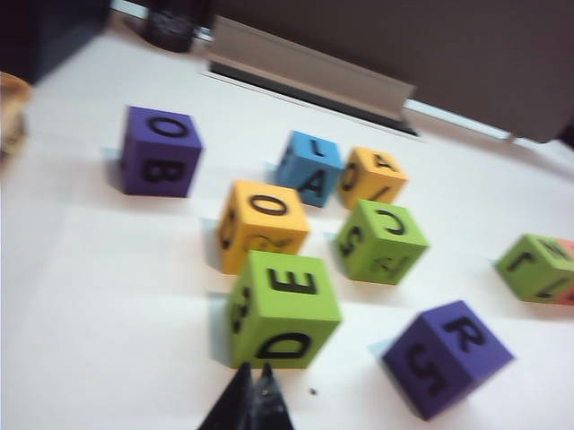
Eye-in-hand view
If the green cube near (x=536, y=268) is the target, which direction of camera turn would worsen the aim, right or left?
left
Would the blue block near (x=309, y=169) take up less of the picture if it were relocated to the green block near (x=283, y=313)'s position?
no
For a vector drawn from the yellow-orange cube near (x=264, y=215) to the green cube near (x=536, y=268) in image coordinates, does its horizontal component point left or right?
right
